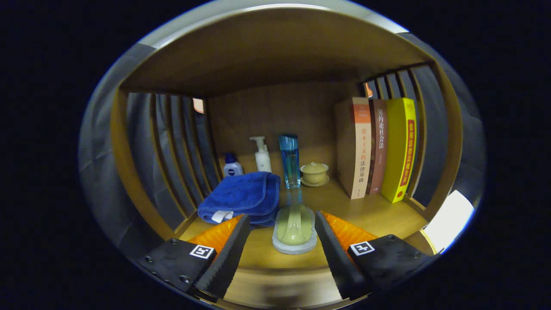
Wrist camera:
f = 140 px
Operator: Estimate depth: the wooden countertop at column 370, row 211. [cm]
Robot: 25.8 centimetres
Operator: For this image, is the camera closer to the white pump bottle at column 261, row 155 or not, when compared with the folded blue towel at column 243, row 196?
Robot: Nope
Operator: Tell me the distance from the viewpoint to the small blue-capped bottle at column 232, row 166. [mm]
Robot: 444 millimetres
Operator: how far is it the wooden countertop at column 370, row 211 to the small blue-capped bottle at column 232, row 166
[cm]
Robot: 42.4 centimetres
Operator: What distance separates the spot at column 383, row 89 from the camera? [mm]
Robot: 265 millimetres
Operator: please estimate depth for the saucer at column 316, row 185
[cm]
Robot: 41.0 centimetres
